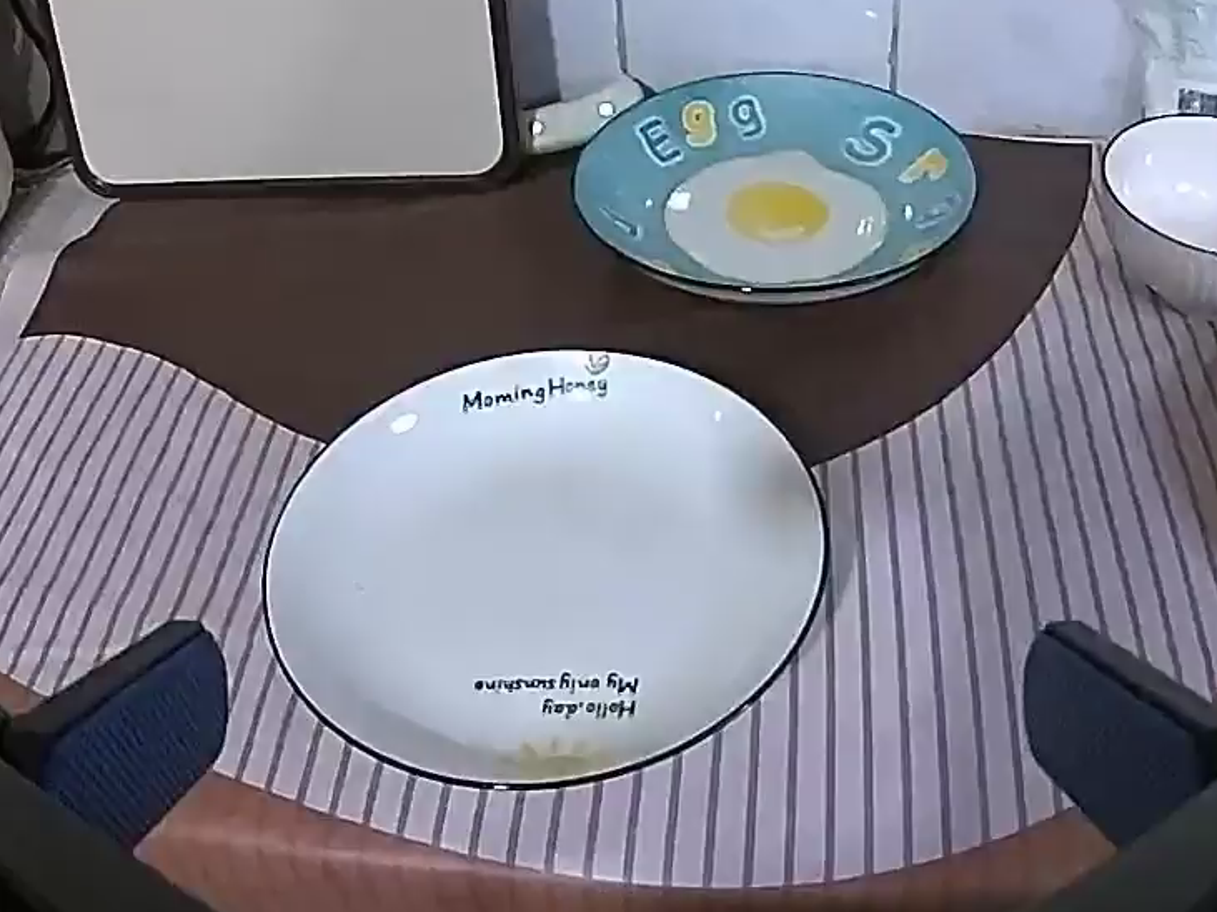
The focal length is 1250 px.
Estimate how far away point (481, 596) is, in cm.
46.1
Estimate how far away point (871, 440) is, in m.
0.51
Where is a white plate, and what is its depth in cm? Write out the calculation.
Location: (546, 561)
Edge pixels: (264, 617), (825, 518)
Size in pixels = sqrt((825 - 264)^2 + (617 - 518)^2) = 570 px
Actual size: about 20.4 cm
Distance from the camera = focal length * actual size / size in pixels = 1250 * 20.4 / 570 = 44.7 cm
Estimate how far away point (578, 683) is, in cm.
42.6
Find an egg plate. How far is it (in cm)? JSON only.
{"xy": [776, 183], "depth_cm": 64.7}
